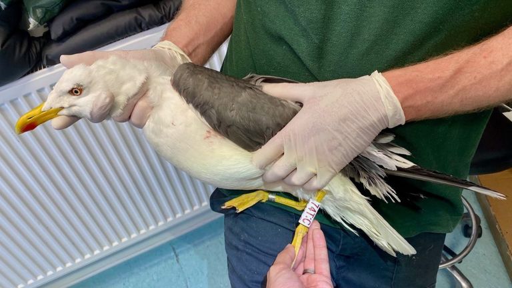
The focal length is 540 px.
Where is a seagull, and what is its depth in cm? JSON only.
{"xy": [232, 137], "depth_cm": 66.8}
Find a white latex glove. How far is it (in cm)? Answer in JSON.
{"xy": [327, 129], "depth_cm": 63.1}
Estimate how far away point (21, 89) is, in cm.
88.0
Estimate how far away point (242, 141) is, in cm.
67.1
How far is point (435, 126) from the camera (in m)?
0.669
